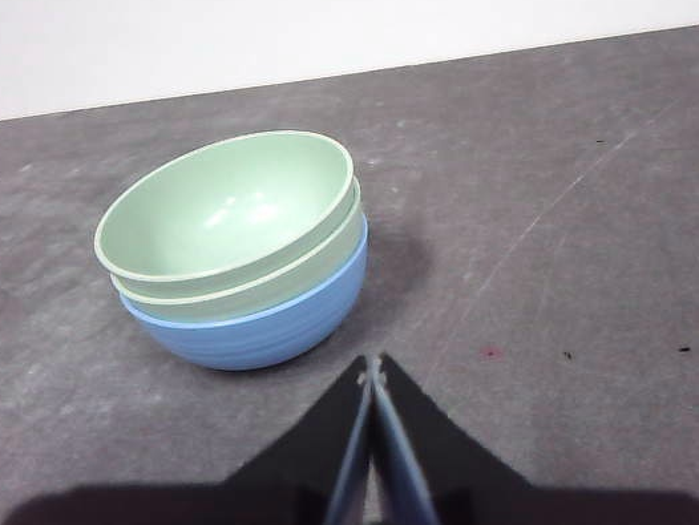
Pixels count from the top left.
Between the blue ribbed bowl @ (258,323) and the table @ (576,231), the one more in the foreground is the blue ribbed bowl.
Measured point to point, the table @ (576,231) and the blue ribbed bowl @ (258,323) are 0.21 m apart.
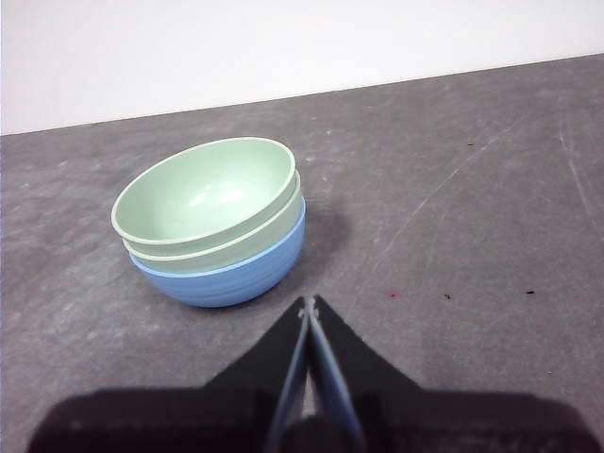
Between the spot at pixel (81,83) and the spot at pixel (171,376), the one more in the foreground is the spot at pixel (171,376).
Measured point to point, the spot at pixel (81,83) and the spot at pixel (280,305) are 0.71 m apart.
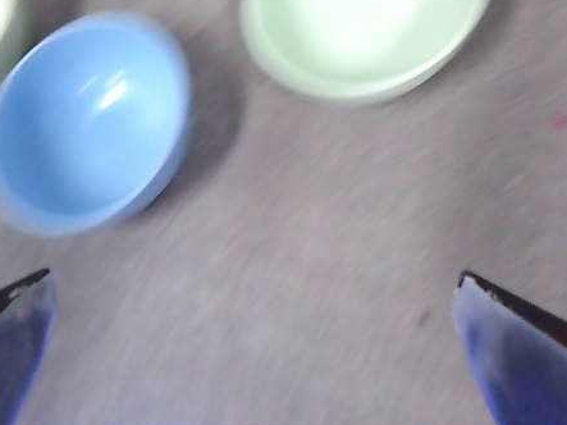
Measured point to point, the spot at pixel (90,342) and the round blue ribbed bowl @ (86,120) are 0.16 m apart.
